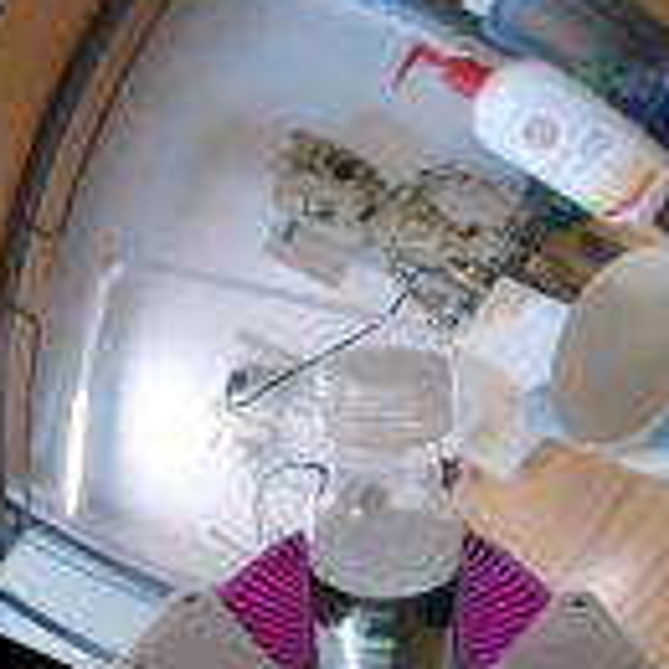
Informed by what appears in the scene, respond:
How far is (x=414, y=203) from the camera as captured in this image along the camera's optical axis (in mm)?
339

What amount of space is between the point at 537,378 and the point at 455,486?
0.15 metres

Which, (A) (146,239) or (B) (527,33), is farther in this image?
(A) (146,239)

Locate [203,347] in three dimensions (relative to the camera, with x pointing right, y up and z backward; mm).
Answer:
(-156, -14, -517)

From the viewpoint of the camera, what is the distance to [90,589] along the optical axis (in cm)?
57.8

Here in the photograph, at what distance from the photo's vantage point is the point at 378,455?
0.10m

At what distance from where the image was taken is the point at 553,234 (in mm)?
377

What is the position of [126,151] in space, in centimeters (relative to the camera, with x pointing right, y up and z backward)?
(-25.4, 21.7, -46.3)

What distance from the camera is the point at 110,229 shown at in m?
0.48

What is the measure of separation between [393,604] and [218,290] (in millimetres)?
445

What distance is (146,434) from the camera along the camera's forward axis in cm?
54.5

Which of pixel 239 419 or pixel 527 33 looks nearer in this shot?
pixel 527 33

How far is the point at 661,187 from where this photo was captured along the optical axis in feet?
0.63

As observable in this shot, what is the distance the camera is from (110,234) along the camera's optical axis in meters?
0.49

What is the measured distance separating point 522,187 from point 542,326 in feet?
0.89

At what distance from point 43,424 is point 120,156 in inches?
15.28

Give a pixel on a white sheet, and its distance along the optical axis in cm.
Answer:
[167,393], 53.1 cm

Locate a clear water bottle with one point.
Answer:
(383, 548)

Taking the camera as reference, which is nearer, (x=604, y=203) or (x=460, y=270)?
(x=604, y=203)
